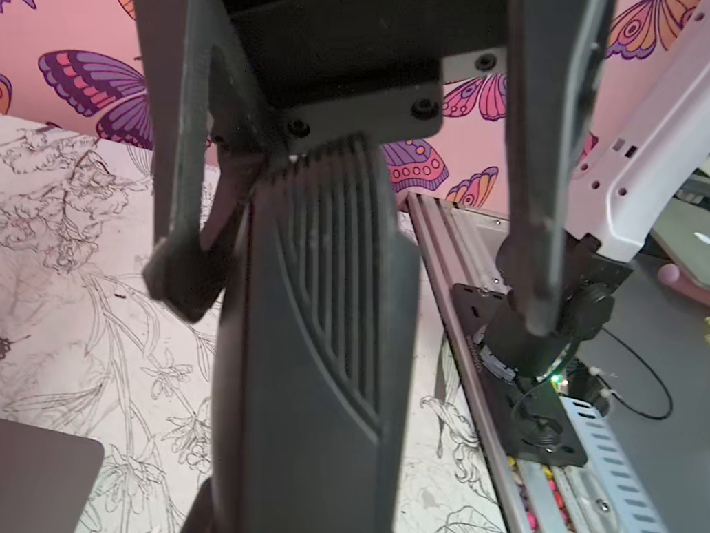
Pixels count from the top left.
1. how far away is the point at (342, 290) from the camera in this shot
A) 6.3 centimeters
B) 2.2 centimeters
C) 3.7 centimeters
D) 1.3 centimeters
A)
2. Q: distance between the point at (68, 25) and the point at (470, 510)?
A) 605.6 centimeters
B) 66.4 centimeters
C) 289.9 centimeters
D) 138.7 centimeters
B)
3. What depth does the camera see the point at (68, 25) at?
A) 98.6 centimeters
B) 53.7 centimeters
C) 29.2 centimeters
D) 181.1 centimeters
B)
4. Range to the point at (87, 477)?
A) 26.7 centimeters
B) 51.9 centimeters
A)
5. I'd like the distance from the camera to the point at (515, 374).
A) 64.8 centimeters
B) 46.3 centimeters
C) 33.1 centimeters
B)
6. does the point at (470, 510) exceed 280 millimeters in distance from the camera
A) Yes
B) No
A)
